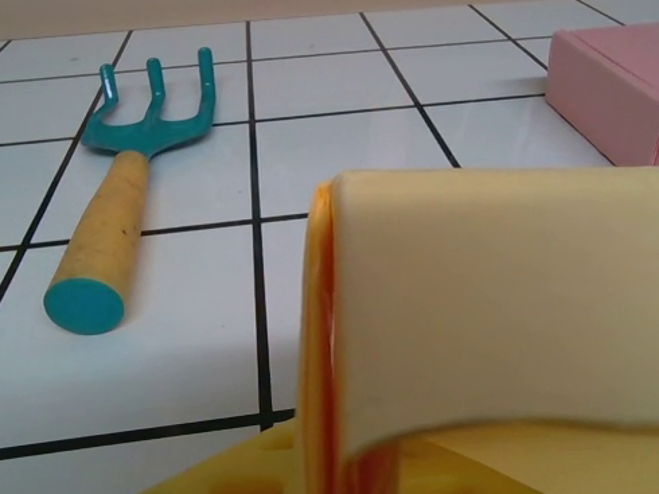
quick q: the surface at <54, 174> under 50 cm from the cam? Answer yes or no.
yes
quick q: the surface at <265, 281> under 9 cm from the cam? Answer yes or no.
no
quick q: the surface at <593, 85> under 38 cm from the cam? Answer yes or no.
yes
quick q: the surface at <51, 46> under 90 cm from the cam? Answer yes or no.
yes
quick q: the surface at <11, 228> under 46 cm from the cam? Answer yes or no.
yes
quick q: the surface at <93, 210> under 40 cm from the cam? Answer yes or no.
yes
